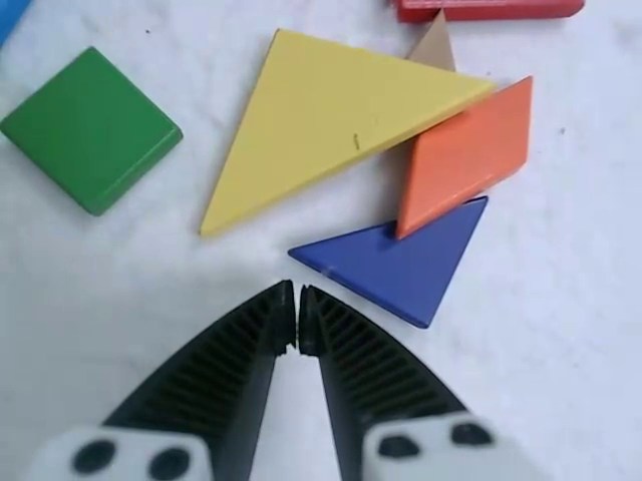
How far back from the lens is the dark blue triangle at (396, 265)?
I'd say 140 mm.
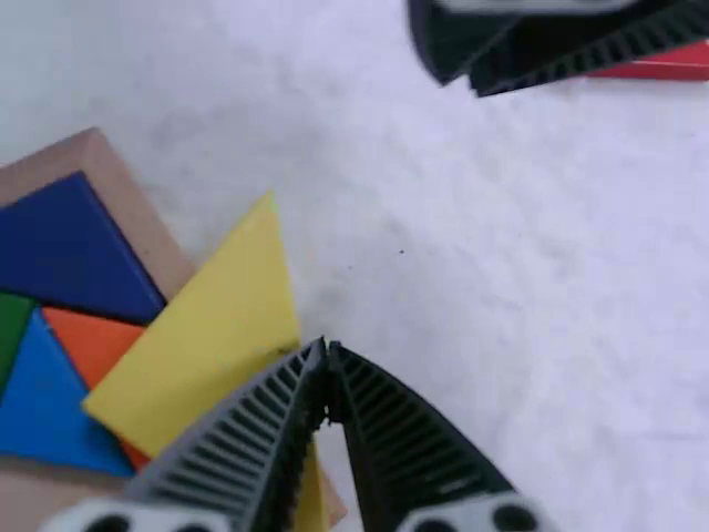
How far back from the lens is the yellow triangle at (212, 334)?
I'd say 128 mm.
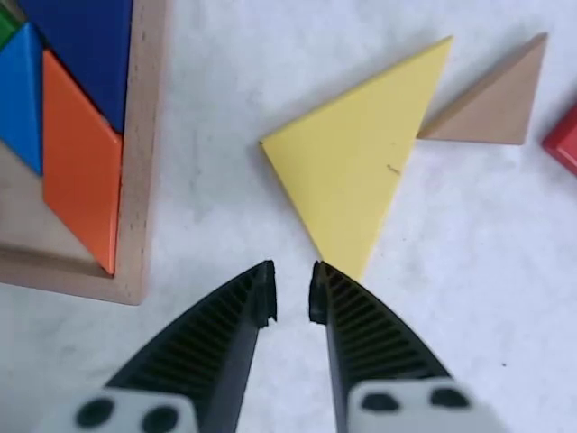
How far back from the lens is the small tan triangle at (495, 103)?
I'd say 126 mm.
